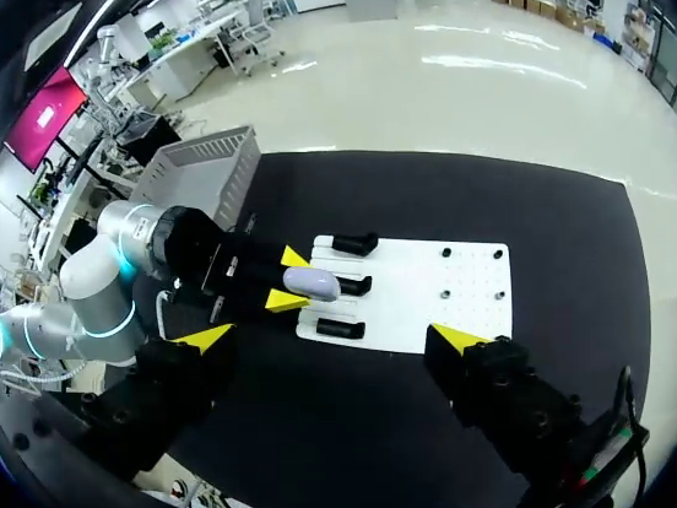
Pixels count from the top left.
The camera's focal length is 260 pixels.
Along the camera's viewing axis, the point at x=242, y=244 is 26.8 cm out.
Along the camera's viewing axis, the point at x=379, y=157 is 44.6 cm out.
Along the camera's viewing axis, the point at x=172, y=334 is 39.8 cm out.
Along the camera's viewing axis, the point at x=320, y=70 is 200.8 cm out.
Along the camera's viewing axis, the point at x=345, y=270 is 37.2 cm out.
